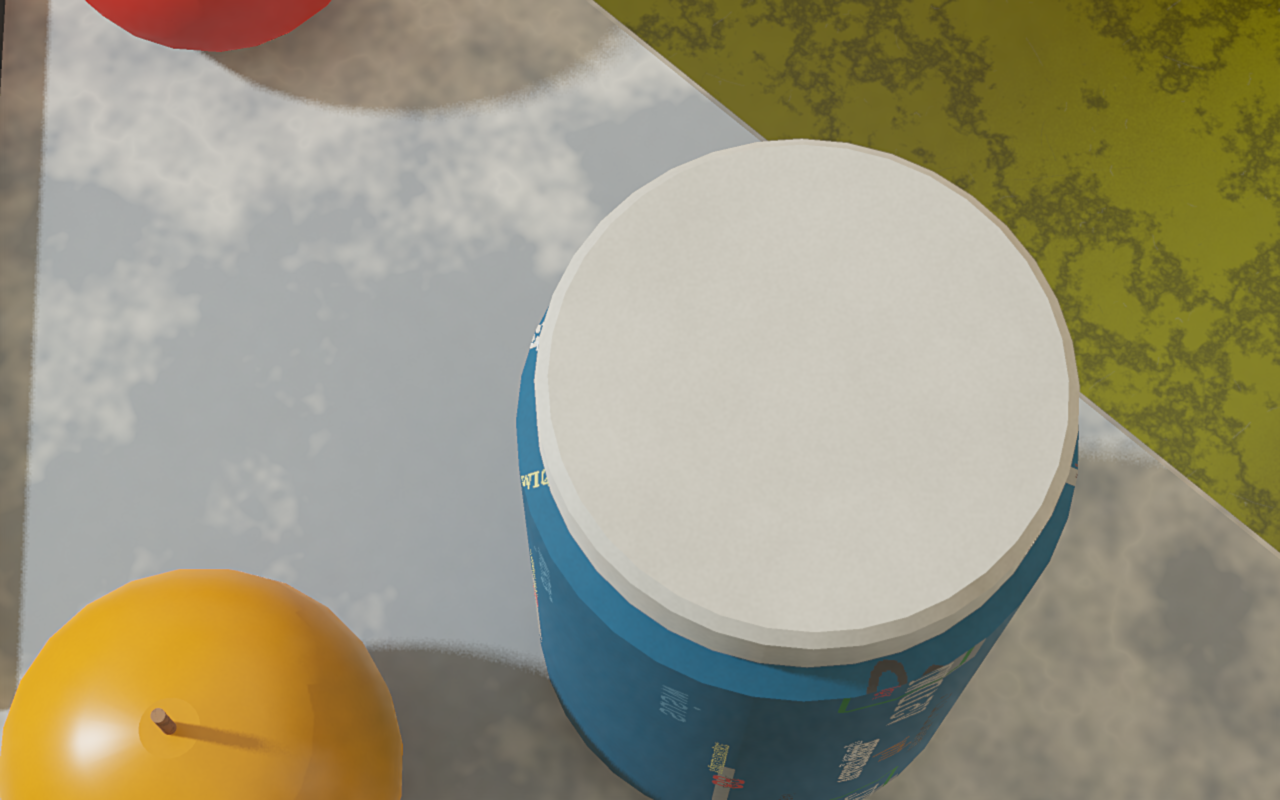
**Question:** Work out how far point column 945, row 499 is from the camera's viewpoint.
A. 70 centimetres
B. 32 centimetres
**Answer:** B

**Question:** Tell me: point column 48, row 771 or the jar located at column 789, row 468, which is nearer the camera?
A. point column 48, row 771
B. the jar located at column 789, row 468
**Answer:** B

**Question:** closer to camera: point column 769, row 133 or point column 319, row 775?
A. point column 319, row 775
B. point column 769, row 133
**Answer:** A

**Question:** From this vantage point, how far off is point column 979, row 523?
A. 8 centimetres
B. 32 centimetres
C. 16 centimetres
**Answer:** B

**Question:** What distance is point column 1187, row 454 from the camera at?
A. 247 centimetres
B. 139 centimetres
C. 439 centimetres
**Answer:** B

